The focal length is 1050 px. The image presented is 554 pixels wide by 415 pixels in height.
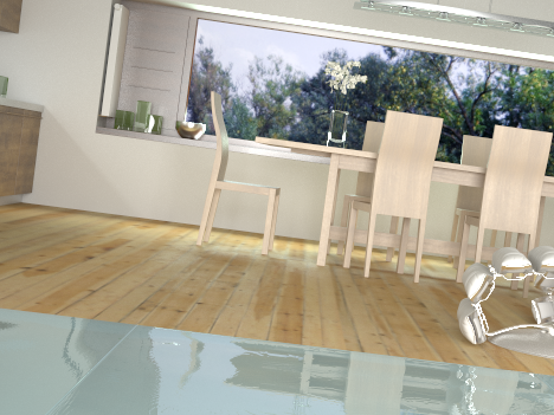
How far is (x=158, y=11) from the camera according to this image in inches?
357

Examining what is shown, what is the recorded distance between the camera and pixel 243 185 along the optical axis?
274 inches

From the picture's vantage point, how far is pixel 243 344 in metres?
3.62

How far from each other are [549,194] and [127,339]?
150 inches

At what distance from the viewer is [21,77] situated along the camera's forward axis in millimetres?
8718

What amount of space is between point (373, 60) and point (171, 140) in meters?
1.87

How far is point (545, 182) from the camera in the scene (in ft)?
21.4

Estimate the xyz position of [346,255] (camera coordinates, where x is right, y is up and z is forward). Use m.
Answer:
(0.45, -0.31, 6.74)

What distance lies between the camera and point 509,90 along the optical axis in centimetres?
903

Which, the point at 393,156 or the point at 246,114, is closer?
the point at 393,156

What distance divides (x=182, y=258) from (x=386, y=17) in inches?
135

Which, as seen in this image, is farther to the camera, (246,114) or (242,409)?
(246,114)

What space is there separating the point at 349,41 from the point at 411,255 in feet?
6.56

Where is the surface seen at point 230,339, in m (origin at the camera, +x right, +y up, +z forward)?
(-0.16, -0.46, 3.68)

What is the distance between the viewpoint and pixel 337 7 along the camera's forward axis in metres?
8.61

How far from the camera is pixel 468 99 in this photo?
9.04m

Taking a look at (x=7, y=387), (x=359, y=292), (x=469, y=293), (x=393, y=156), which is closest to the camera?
(x=7, y=387)

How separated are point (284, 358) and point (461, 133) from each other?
5927 millimetres

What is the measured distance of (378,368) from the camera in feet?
11.4

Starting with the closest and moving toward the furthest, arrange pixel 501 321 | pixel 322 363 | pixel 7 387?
pixel 7 387 < pixel 322 363 < pixel 501 321

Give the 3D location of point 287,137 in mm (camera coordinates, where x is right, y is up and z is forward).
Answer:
(91, 603, 9105)

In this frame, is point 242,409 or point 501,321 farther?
point 501,321

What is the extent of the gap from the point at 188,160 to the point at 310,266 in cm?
248
